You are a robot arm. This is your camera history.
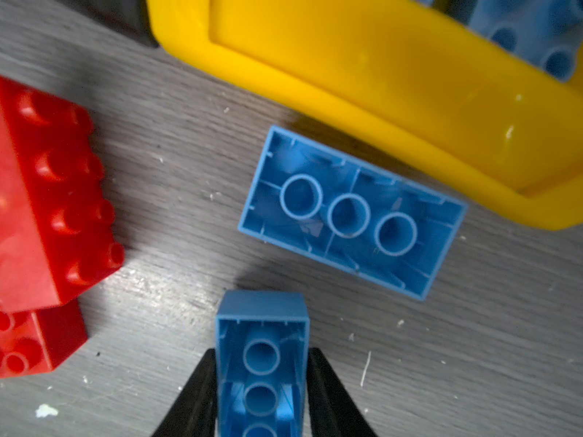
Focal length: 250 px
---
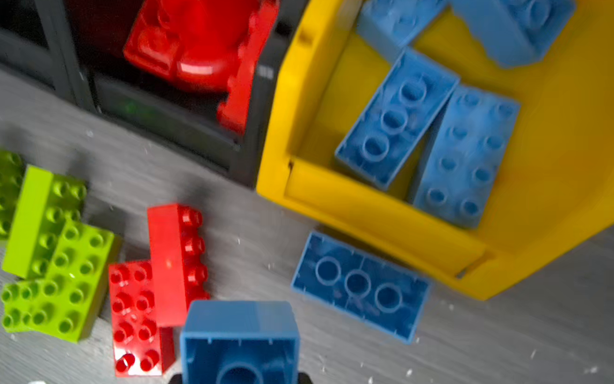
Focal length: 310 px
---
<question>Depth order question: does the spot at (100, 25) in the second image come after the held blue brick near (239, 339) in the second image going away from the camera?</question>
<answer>Yep</answer>
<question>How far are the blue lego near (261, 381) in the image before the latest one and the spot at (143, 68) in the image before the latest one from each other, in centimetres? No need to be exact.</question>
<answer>It's about 11cm.</answer>
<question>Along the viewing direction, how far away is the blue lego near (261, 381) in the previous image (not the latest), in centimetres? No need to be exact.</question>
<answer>Roughly 8cm.</answer>
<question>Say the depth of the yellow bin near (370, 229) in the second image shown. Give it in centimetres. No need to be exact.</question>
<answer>About 16cm.</answer>
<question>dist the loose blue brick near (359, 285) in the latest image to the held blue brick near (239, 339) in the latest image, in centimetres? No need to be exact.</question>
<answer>They're about 11cm apart.</answer>
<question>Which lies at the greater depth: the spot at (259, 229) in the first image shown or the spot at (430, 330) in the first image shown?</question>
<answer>I'd go with the spot at (430, 330) in the first image shown.</answer>
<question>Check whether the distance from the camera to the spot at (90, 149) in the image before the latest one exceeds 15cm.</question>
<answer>Nope</answer>
